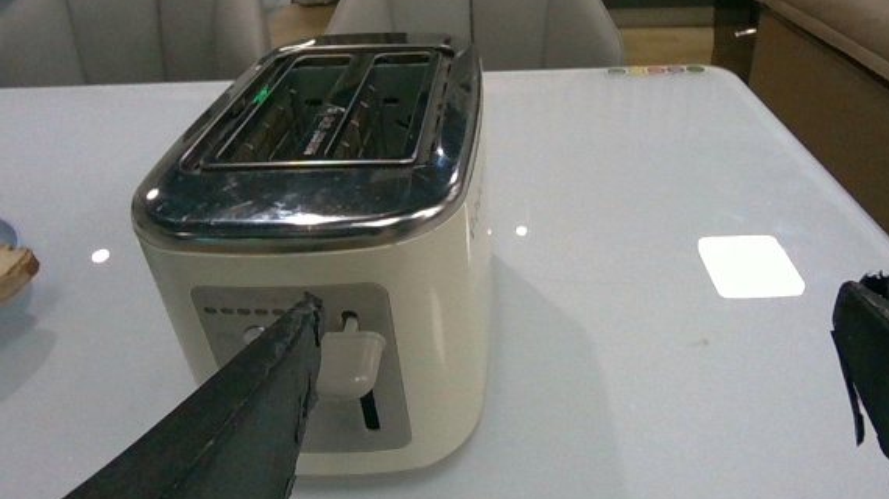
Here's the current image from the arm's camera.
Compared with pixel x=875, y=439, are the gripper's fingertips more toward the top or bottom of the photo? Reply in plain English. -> The gripper's fingertips are closer to the top edge than pixel x=875, y=439.
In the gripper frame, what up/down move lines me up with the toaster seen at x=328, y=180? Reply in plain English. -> In the gripper's own frame, the vertical correction needed to align with the toaster seen at x=328, y=180 is 0.071 m down.
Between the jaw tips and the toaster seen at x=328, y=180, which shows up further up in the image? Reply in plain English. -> In the image, the toaster seen at x=328, y=180 appears further up.
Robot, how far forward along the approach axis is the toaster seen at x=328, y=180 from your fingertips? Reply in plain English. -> The remaining forward travel before the fingers are even with the toaster is 0.154 m.
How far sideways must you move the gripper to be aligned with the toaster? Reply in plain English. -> Compared with the fingertips, the toaster sits off to the side by 0.084 m to the left.
